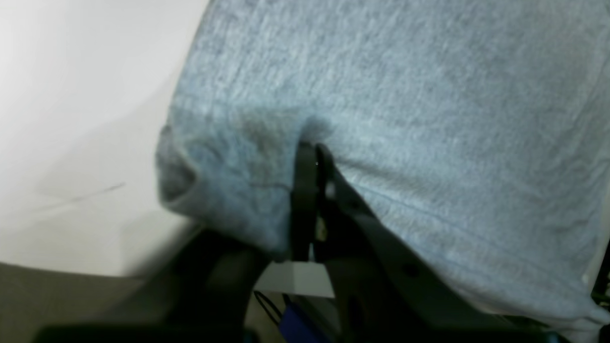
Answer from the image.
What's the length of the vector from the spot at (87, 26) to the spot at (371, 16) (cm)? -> roughly 13.5 cm
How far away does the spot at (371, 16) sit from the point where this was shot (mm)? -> roughly 157 mm
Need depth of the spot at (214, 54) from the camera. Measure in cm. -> roughly 12.0 cm
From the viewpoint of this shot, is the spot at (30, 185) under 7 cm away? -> no
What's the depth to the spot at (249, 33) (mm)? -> roughly 124 mm
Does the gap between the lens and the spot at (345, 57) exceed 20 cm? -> no
